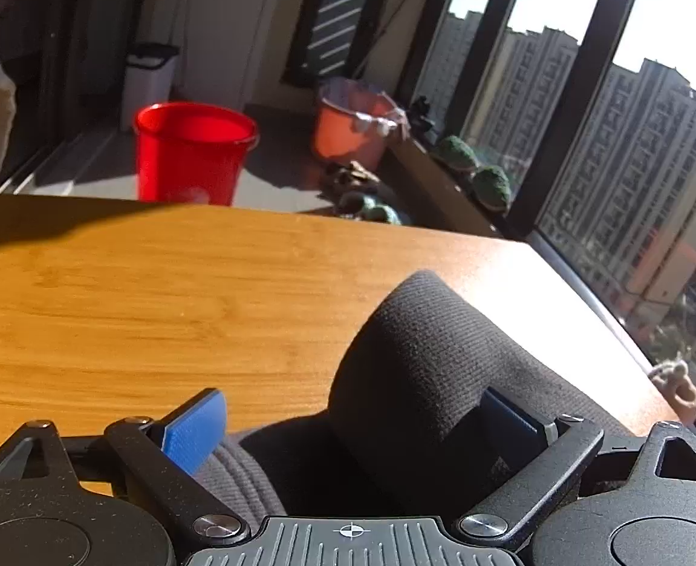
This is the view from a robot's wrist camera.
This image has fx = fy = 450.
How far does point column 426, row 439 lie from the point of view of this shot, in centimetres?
13.7 cm
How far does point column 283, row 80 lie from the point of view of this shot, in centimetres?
231.7 cm
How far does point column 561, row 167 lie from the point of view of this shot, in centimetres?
126.6 cm
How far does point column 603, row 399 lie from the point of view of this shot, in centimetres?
29.8 cm
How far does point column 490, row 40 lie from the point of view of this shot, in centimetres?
166.7 cm
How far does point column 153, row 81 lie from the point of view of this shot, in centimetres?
161.5 cm
